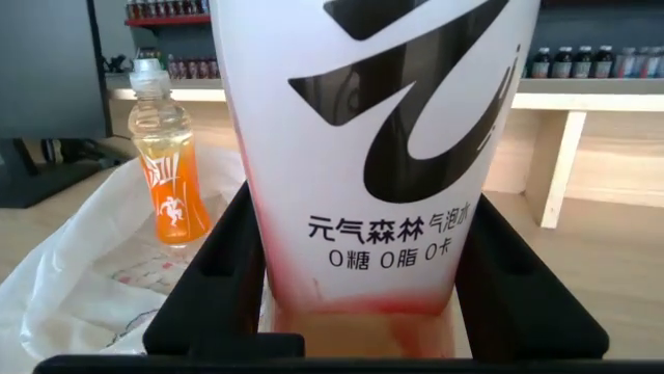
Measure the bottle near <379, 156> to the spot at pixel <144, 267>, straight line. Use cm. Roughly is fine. ~45 cm
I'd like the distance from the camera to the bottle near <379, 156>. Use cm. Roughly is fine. ~6 cm
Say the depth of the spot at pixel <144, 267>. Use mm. ~423 mm
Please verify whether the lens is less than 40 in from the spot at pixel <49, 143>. yes
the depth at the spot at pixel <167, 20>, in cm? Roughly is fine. ~154 cm
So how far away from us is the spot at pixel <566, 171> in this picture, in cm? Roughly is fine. ~42 cm
